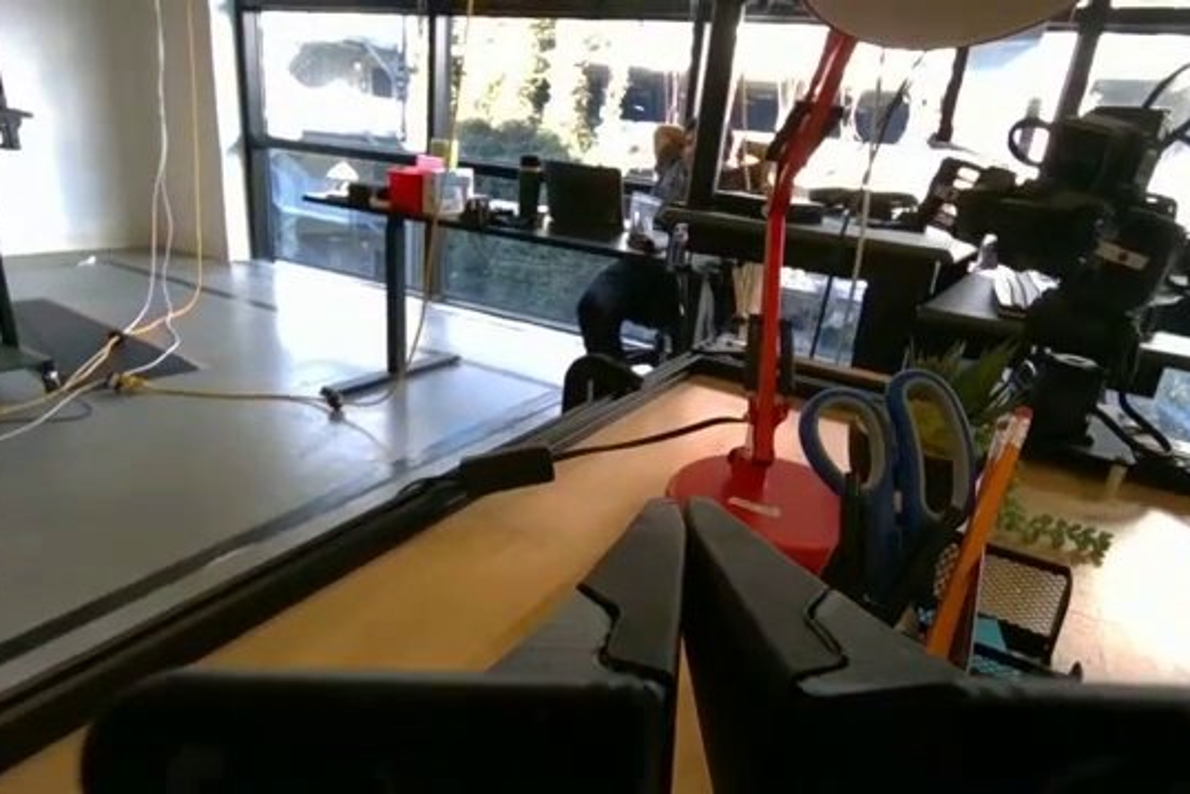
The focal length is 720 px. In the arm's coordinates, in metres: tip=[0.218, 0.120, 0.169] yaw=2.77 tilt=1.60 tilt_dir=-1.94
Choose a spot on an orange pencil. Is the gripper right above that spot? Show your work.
Orange pencil: at (998, 467)
Where the gripper would land: below the image
Error right in the image ≈ 0.150 m
Error up in the image ≈ 0.168 m
Image right, in the arm's axes = (cos(yaw), sin(yaw)) = (cos(2.77), sin(2.77)) = (-0.932, 0.363)
Image up, in the arm's axes = (-sin(yaw), cos(yaw)) = (-0.363, -0.932)
Move = error right * image right + error up * image up = 0.150 * (-0.932, 0.363) + 0.168 * (-0.363, -0.932) = (-0.201, -0.102) m
Goal = tip + move = (0.218, 0.120) + (-0.201, -0.102) = (0.017, 0.018) m
Distance to move = sqrt((-0.201)^2 + (-0.102)^2) = 0.225 m
Lined up (within 0.02 m)? 0.225 >= 0.02, so no
